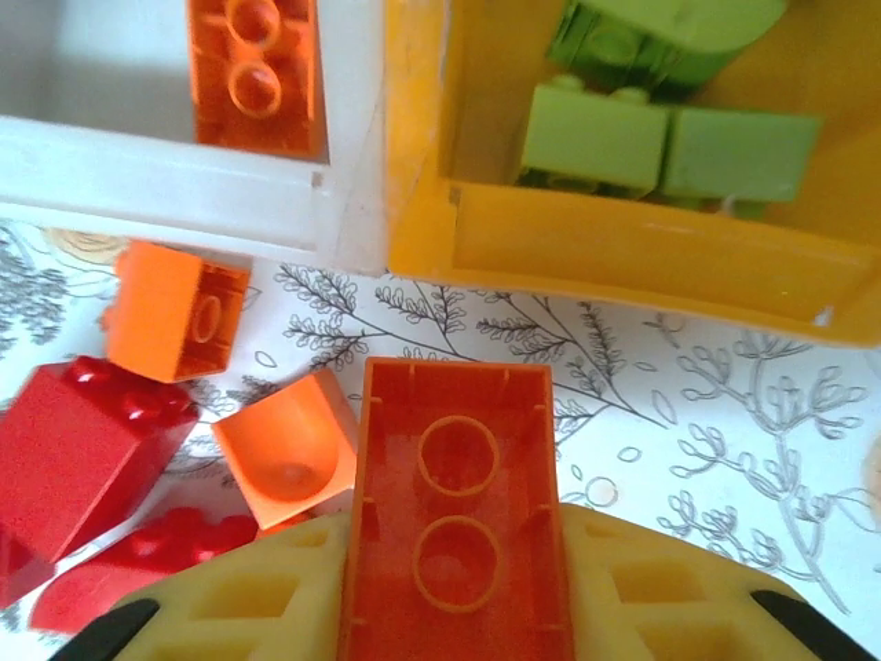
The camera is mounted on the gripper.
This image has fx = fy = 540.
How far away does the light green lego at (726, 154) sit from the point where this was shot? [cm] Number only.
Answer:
12
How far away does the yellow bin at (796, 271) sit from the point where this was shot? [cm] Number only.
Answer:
12
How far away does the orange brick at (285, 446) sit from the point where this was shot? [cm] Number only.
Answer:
14
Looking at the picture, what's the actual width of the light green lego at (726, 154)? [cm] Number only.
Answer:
2
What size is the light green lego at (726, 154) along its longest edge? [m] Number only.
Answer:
0.03
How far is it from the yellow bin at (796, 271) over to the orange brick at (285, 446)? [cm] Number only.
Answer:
13
